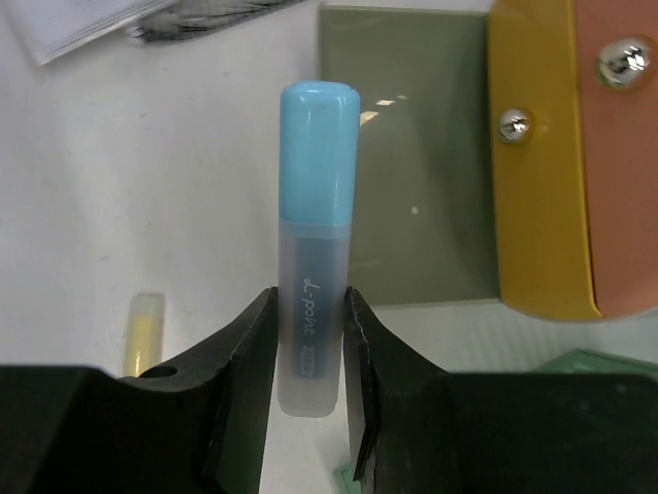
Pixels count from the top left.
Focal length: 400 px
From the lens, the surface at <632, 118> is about 17.8 centimetres away.
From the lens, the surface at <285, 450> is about 33.6 centimetres away.
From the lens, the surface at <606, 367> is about 32.2 centimetres away.
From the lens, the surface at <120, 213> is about 33.6 centimetres away.
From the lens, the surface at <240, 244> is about 34.6 centimetres away.
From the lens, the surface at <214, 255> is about 34.3 centimetres away.
